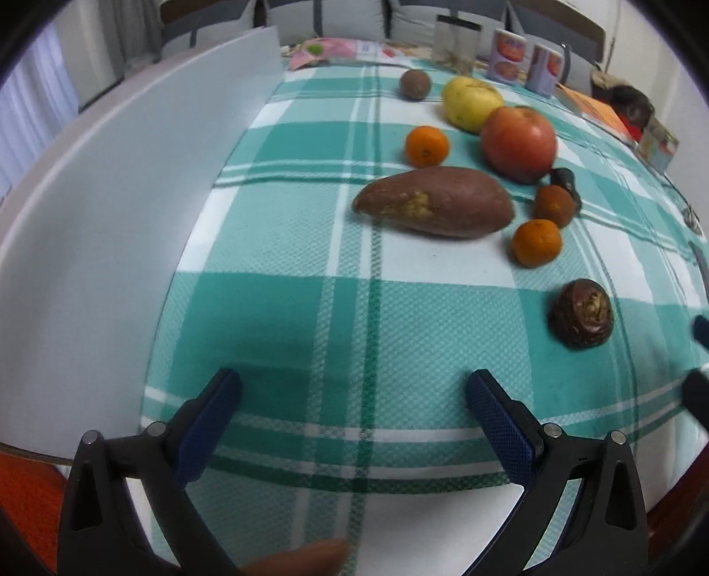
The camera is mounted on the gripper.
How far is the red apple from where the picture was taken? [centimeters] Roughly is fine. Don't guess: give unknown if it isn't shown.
Approx. 15 cm.
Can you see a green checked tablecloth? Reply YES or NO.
YES.
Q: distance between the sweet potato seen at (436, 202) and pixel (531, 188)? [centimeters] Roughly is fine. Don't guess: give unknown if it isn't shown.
Approx. 12 cm.
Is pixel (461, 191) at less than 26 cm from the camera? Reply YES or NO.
YES.
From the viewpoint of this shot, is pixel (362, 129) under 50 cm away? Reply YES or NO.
YES.
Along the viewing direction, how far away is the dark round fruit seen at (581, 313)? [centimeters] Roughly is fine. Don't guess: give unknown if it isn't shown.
Approx. 10 cm.
